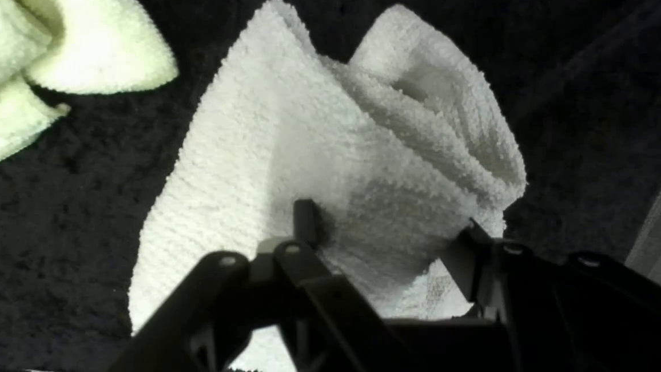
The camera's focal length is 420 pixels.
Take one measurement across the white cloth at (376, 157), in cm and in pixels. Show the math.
True size ≈ 13.7 cm
Edge pixels: (176, 166), (518, 151)
Size in the image = sqrt((518 - 176)^2 + (166 - 151)^2) = 342 px
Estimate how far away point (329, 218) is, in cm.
14.7
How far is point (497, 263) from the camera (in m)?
0.117
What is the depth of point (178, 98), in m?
0.194
